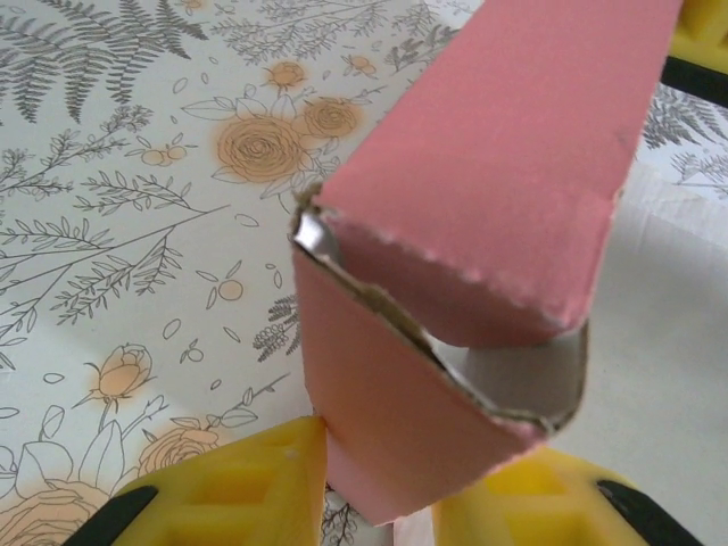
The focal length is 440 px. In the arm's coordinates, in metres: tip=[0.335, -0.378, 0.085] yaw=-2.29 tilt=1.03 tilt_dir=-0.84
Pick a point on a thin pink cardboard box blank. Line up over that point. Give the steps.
Thin pink cardboard box blank: at (501, 171)
Spot straight below the gripper: (376, 435)
Offset right in the picture ~ 0.005 m
Offset up in the picture ~ 0.017 m
Picture right, in the arm's axes = (cos(yaw), sin(yaw)) = (cos(-2.29), sin(-2.29)) = (-0.659, -0.752)
Picture up, in the arm's axes = (-sin(yaw), cos(yaw)) = (0.752, -0.659)
Move = offset right * picture right + offset up * picture up = 0.005 * (-0.659, -0.752) + 0.017 * (0.752, -0.659) = (0.009, -0.015) m
Goal = tip + move = (0.335, -0.378) + (0.009, -0.015) = (0.344, -0.393) m
Distance to move = sqrt(0.009**2 + (-0.015)**2) = 0.017 m
Already lined up (within 0.02 m)? 0.017 < 0.02, so yes
